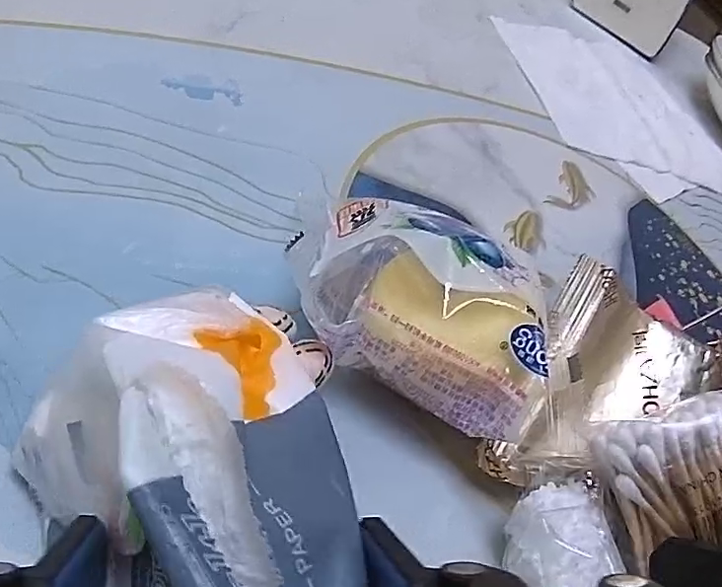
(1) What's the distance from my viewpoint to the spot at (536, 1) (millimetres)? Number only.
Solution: 562
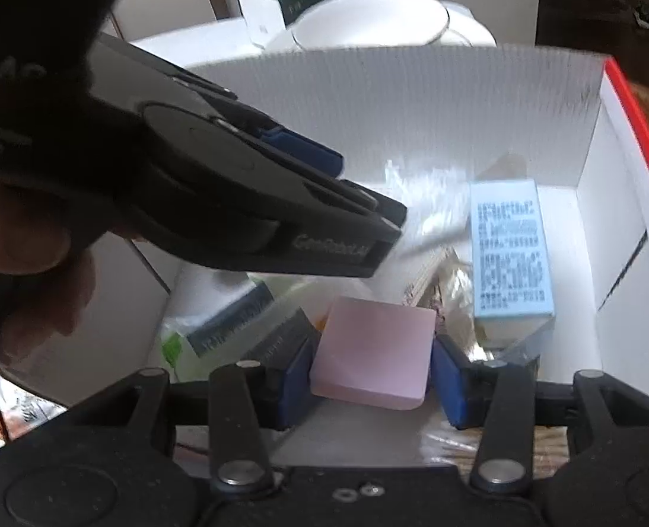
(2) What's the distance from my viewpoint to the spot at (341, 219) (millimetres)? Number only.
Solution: 107
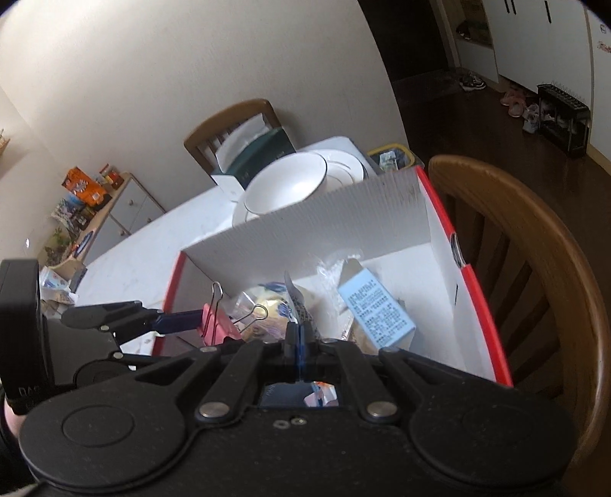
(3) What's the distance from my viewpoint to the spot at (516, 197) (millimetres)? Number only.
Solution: 252
